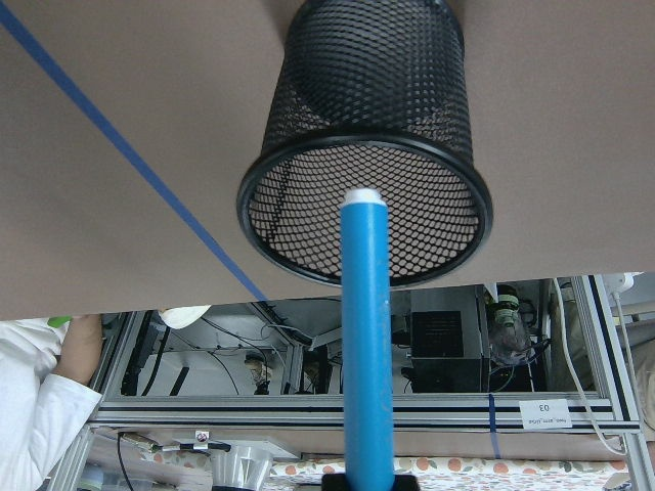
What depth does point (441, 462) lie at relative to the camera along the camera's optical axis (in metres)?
1.116

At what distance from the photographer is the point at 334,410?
101.7 cm

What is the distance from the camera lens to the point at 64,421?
1.134 m

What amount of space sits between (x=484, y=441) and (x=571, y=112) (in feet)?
2.888

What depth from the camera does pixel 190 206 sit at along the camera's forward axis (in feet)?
1.106

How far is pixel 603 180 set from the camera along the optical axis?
0.282 metres

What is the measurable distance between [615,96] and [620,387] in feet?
2.716

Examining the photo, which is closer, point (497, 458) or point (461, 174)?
point (461, 174)

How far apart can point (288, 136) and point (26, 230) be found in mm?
325

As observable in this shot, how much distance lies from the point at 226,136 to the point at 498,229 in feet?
0.633

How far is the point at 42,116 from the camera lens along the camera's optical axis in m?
0.277

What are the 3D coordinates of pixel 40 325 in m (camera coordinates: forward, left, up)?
(1.087, 0.663, -0.190)

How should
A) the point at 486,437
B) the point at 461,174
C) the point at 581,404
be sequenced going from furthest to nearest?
the point at 486,437, the point at 581,404, the point at 461,174

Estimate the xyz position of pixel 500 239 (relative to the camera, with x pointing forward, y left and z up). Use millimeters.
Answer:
(338, -124, 3)

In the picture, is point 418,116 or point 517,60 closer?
point 418,116

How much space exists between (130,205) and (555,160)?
283 mm

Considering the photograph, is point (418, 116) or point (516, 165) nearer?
point (418, 116)

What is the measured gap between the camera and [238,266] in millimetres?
401

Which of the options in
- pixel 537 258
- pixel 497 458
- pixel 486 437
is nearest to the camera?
pixel 537 258

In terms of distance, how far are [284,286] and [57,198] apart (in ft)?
0.623

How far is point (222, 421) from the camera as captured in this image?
1078 mm

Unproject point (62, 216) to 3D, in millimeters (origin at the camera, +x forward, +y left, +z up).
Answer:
(362, 203, 21)

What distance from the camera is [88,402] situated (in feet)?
3.875
